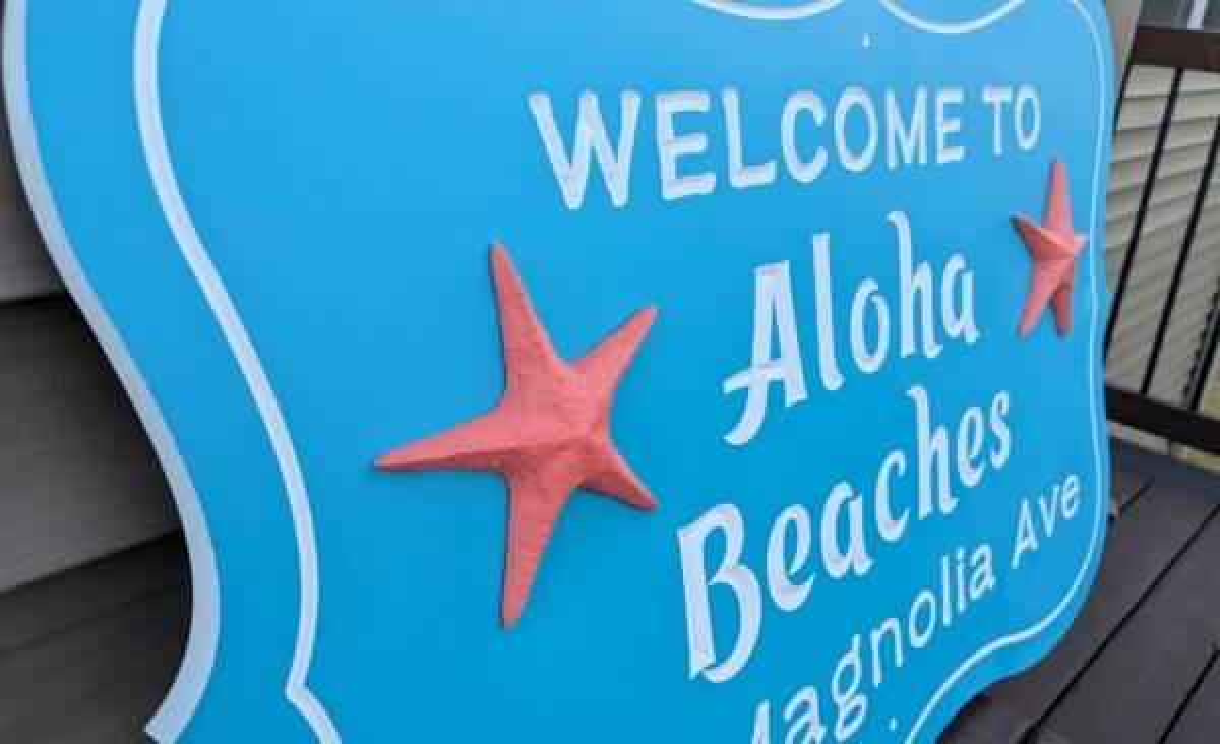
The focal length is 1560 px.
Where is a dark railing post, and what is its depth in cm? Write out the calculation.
Location: (1143, 208)
Endpoints: (1105, 354), (1180, 68)
Apparent size = √((1180 − 1105)² + (354 − 68)²) = 296 px
True size ≈ 55.0 cm
Depth = focal length × true size / apparent size = 1560 × 55.0 / 296 = 289.9 cm
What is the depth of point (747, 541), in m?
1.462
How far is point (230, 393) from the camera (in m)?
1.116
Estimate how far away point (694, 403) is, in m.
1.386
